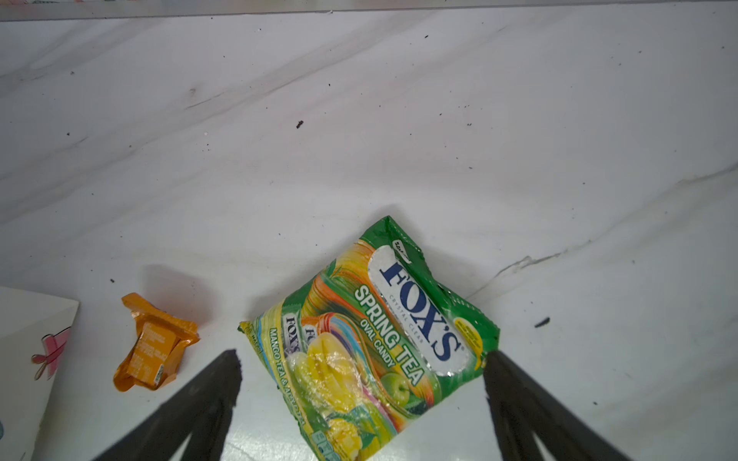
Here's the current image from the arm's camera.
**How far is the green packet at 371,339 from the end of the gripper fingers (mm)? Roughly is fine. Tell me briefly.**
92mm in a straight line.

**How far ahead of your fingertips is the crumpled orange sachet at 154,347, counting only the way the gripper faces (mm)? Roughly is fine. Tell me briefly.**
Around 80mm forward.

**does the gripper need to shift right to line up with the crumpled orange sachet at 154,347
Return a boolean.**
False

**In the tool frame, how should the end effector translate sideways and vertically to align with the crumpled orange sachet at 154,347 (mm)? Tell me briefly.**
Move 167mm left and 90mm down.

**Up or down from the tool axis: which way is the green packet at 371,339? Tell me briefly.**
The gripper should go down.

